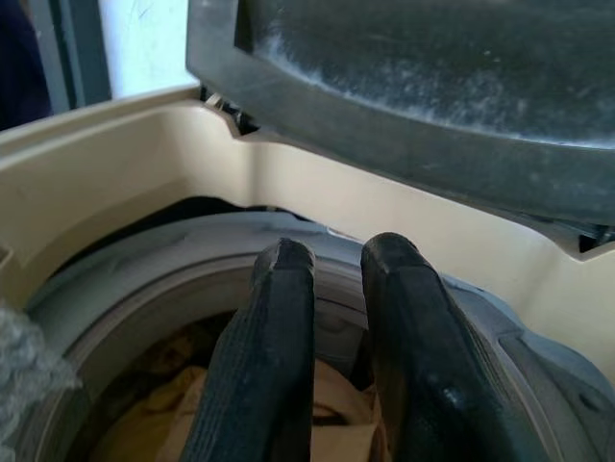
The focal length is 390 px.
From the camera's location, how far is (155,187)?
14.00 inches

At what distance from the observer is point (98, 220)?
313mm

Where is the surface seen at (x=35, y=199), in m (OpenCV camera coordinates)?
(-0.184, -0.018, 0.265)

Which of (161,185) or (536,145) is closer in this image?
(536,145)

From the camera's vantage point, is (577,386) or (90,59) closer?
(577,386)

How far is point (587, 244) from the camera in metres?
0.269

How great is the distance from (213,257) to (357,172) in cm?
16.1

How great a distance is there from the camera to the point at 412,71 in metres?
0.290

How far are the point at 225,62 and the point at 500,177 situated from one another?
247 millimetres

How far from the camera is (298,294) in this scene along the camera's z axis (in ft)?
0.232

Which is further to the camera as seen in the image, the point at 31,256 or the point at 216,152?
the point at 216,152

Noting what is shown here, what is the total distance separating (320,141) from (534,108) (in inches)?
6.20

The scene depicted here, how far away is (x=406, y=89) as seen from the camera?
295mm

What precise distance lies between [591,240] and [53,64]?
0.770 m

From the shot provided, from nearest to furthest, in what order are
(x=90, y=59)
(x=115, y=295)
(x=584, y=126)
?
(x=584, y=126), (x=115, y=295), (x=90, y=59)

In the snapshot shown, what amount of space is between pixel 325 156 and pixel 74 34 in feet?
1.731

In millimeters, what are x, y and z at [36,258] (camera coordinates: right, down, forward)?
(-182, 21, 264)

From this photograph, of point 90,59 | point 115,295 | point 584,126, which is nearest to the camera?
point 584,126

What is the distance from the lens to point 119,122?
0.316 m

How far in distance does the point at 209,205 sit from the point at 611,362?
1.170 feet

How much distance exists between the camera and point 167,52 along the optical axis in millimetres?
583

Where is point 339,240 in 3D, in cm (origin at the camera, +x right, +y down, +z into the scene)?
(3.2, 1.3, 37.4)

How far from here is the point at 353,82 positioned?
311mm
